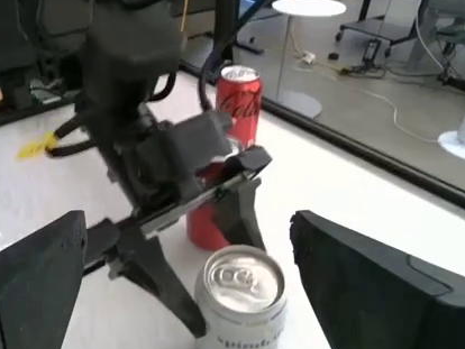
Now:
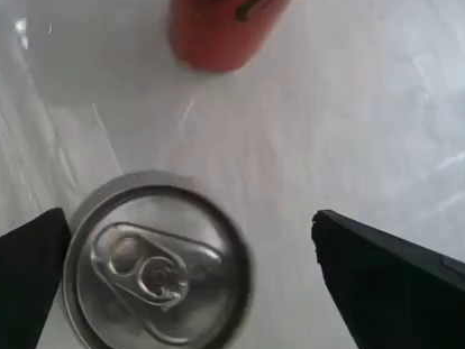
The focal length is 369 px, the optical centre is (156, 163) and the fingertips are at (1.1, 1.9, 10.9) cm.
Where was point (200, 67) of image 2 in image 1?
[208, 248]
